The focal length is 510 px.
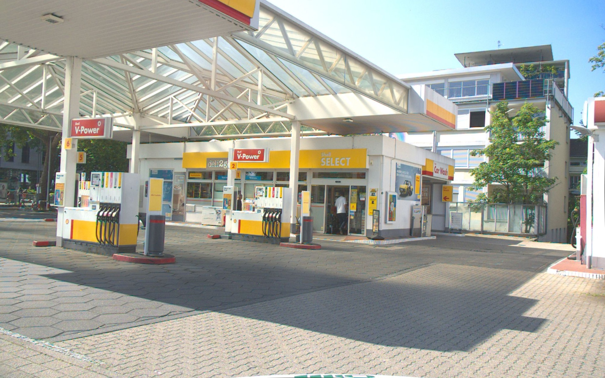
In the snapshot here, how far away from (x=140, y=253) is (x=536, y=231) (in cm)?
2766

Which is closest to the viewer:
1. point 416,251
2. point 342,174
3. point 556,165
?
point 416,251

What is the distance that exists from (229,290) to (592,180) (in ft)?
34.8

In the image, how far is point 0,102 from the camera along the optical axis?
1098 inches

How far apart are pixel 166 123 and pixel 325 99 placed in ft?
41.1

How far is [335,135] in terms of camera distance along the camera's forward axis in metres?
28.0

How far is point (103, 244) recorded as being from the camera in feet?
41.1

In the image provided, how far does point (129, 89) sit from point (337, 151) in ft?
37.6

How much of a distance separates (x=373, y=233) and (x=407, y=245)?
1823 millimetres

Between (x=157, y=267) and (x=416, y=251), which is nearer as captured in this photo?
(x=157, y=267)

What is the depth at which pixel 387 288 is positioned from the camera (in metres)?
9.49

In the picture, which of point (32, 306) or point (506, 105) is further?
point (506, 105)

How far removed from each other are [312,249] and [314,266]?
3902 millimetres

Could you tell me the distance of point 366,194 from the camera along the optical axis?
22137 millimetres

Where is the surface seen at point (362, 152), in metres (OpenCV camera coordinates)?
(2.37, -1.36, 21.96)

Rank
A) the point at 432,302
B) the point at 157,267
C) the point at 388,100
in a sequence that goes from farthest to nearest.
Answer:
the point at 388,100
the point at 157,267
the point at 432,302

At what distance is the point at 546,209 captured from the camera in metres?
34.7

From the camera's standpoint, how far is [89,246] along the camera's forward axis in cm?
1285

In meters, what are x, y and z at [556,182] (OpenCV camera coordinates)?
(18.72, -0.24, 38.19)

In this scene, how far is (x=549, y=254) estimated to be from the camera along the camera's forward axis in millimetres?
18710

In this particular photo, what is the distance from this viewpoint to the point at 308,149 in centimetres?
2352

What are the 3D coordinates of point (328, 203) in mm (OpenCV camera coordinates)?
(1181, 950, 28507)

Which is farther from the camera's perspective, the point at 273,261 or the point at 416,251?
the point at 416,251
